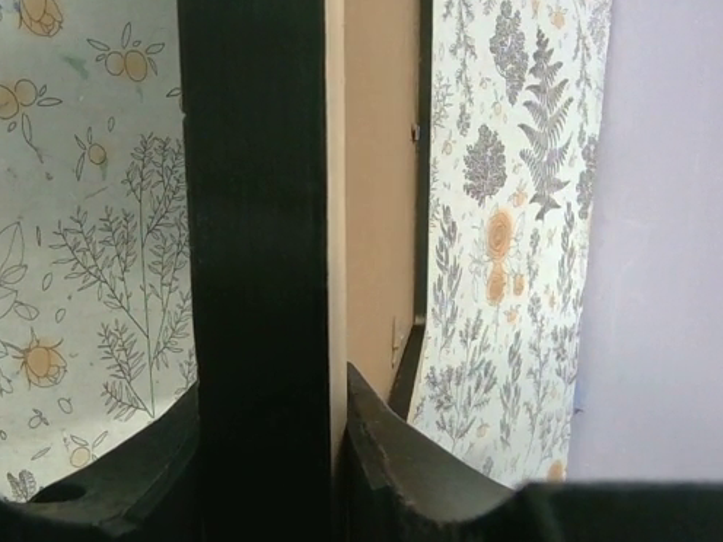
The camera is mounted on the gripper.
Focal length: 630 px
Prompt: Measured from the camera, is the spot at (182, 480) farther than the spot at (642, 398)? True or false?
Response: False

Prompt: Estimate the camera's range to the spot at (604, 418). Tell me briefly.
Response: Looking through the camera, the spot at (604, 418) is about 667 millimetres away.

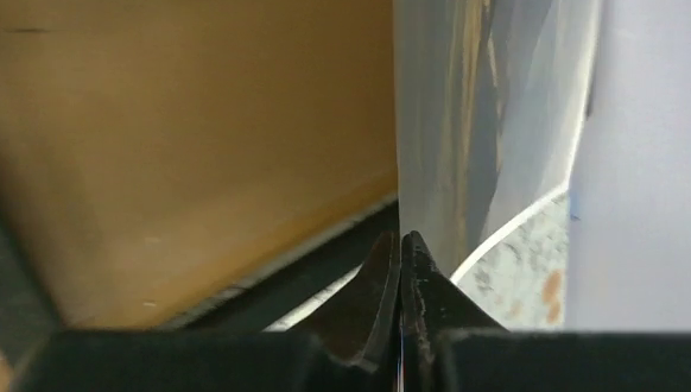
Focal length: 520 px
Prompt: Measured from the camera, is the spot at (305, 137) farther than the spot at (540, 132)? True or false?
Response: False

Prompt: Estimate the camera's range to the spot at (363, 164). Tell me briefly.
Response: Looking through the camera, the spot at (363, 164) is about 305 millimetres away.

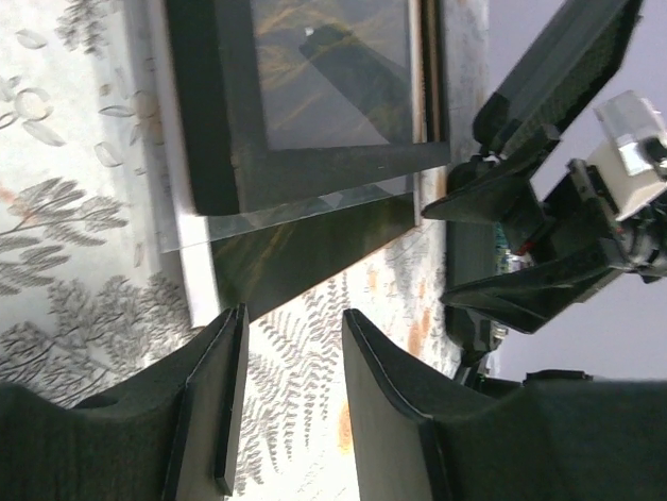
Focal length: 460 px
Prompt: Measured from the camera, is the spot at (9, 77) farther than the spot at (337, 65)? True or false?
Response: False

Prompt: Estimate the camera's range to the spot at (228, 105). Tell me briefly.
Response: Looking through the camera, the spot at (228, 105) is about 135 millimetres away.

